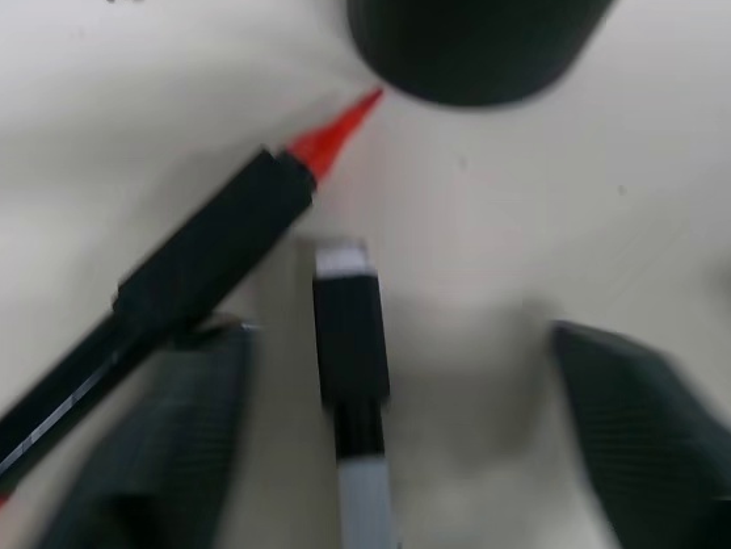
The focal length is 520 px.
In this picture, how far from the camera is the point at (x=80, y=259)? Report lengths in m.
0.104 meters
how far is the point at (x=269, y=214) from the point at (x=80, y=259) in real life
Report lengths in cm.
4.0 centimeters
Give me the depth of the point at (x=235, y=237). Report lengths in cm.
10.0 centimeters
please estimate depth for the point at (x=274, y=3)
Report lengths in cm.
13.4 centimeters
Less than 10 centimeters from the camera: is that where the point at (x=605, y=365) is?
Yes
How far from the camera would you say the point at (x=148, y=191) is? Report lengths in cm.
11.0 centimeters
